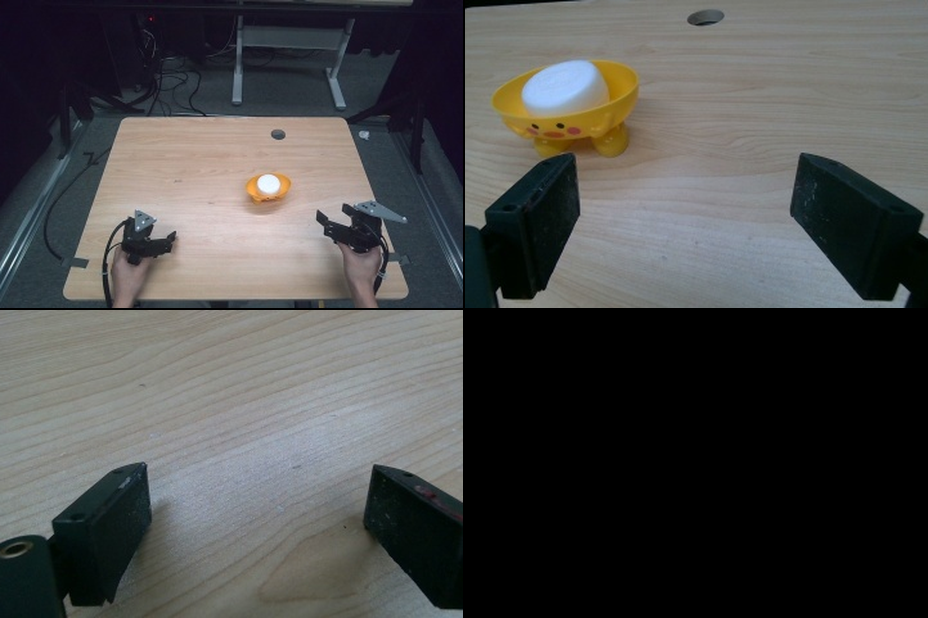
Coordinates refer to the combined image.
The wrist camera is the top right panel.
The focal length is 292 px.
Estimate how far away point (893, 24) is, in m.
0.310
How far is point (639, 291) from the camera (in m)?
0.173
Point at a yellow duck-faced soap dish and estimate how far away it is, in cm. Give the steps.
Pixel: (580, 109)
Endpoints: (495, 110), (633, 107)
Size in pixels = sqrt((633 - 495)^2 + (110 - 107)^2) = 138 px
Real size: about 11.0 cm
Distance = focal length * real size / size in pixels = 292 * 11.0 / 138 = 23.3 cm
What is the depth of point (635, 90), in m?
0.216
